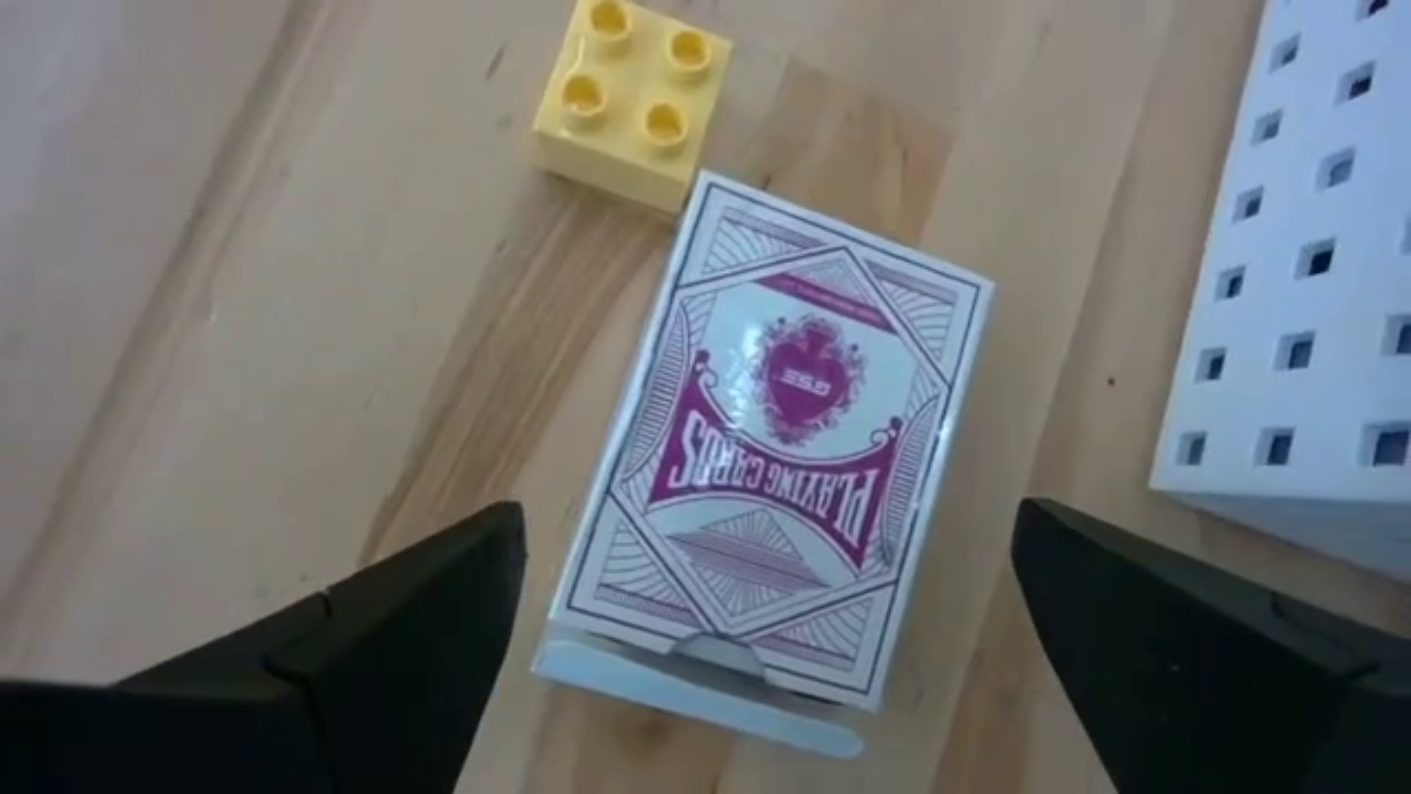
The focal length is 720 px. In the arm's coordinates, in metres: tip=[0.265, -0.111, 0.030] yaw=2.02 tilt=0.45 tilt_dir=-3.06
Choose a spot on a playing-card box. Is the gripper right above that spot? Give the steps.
Playing-card box: pixel (777, 459)
Going straight down, the gripper lands at: (743, 515)
Offset right in the picture ≈ 0.006 m
Offset up in the picture ≈ 0.010 m
Picture right, in the arm's axes = (cos(yaw), sin(yaw)) = (cos(2.02), sin(2.02)) = (-0.434, 0.901)
Picture up, in the arm's axes = (-sin(yaw), cos(yaw)) = (-0.901, -0.434)
Move = offset right · picture right + offset up · picture up = 0.006 · (-0.434, 0.901) + 0.010 · (-0.901, -0.434) = (-0.012, 0.001) m
Goal = tip + move = (0.265, -0.111) + (-0.012, 0.001) = (0.253, -0.110) m
Length of the move = √((-0.012)² + 0.001²) = 0.012 m
Lined up (within 0.02 m)? 0.012 < 0.02, so yes
